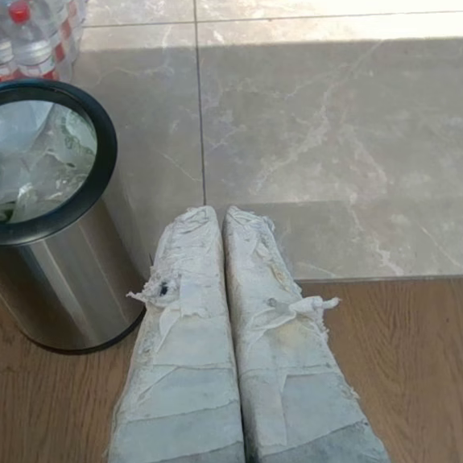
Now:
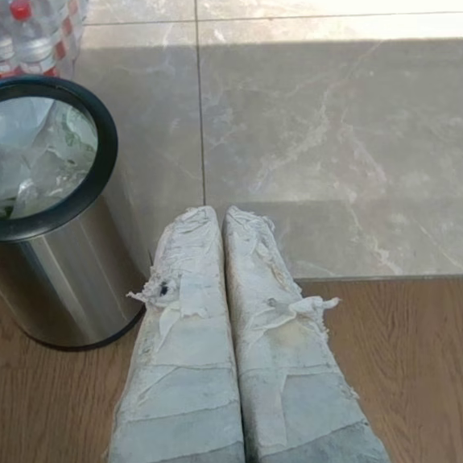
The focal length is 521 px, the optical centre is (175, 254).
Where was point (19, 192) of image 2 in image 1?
[19, 195]
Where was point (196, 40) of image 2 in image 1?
[196, 42]
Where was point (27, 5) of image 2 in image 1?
[26, 8]
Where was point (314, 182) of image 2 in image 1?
[314, 183]
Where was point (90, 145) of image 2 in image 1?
[89, 148]
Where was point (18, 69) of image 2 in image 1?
[17, 72]
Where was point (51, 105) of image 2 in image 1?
[51, 108]
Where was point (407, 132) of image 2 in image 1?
[408, 132]
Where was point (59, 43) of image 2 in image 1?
[59, 46]
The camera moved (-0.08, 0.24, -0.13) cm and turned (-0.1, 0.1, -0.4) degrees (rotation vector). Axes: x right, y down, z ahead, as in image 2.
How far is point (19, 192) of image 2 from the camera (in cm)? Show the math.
In image 1: (19, 195)
Lens distortion: small
Without the rotation = (19, 195) rotated by (0.1, -0.1, 0.4) degrees = (18, 193)
Shift in x = 18 − 19 = -1 px, too small to triangulate
Depth by eye ≈ 56.6 cm
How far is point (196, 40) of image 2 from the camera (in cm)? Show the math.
In image 1: (196, 42)
Lens distortion: small
Without the rotation = (196, 42) rotated by (0.1, -0.1, 0.4) degrees = (197, 41)
Shift in x = 197 − 196 = 1 px, too small to triangulate
Depth by eye ≈ 108.1 cm
